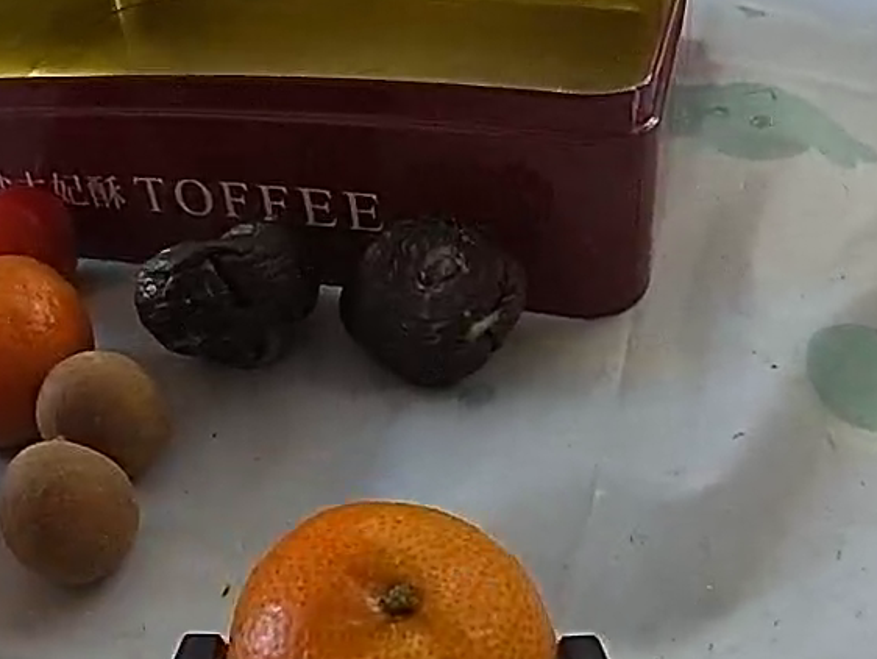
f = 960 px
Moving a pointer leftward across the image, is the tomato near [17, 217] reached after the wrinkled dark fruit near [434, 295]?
yes
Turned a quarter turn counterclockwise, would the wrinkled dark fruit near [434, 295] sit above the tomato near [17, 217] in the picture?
yes
